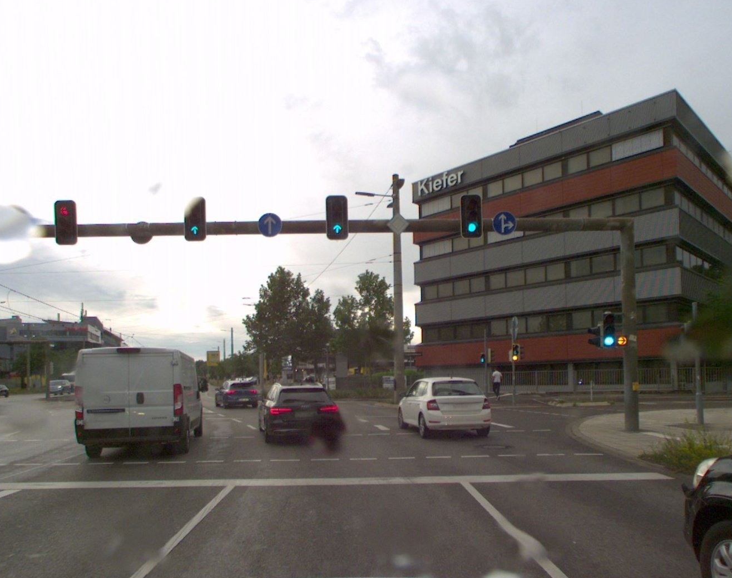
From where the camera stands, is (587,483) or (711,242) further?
(711,242)

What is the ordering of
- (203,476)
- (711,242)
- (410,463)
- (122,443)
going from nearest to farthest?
(203,476)
(410,463)
(122,443)
(711,242)

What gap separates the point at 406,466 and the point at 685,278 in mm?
35530

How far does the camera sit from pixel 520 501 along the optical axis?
618cm

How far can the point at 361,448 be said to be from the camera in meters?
11.0

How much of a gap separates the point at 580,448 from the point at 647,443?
1.50 meters

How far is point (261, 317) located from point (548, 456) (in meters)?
36.1

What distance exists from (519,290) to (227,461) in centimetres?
3874

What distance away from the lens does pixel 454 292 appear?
5039cm

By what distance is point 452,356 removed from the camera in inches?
1930

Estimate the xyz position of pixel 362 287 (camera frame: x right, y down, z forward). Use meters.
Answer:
(-0.26, -0.02, 37.77)

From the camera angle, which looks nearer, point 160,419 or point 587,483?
point 587,483

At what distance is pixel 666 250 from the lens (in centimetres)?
3841

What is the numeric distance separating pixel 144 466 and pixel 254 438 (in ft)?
12.6

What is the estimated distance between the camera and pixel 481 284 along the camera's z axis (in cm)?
4863

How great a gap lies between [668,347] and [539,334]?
9.31 m

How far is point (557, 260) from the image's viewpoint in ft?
143

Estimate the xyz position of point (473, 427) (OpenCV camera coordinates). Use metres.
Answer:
(2.45, 3.14, 12.14)

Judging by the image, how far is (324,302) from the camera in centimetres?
4615

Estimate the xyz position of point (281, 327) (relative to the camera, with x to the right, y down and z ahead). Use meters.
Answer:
(-6.74, 3.02, 42.27)

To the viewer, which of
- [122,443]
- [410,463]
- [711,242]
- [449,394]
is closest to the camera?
[410,463]

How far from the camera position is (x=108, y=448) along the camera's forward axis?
33.6 feet

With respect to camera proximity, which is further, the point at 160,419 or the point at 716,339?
the point at 716,339
